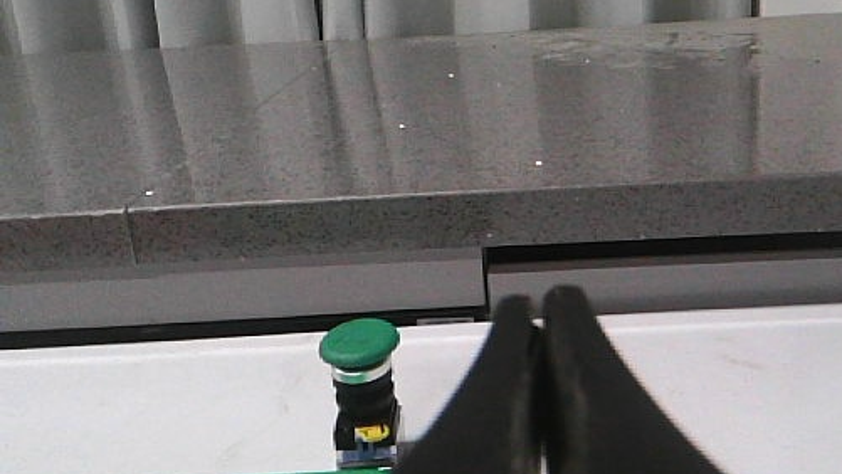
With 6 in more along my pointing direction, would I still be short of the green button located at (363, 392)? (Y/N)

Y.

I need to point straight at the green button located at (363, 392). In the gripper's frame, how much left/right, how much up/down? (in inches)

Shift 3.4 in to the left and 7.4 in down.

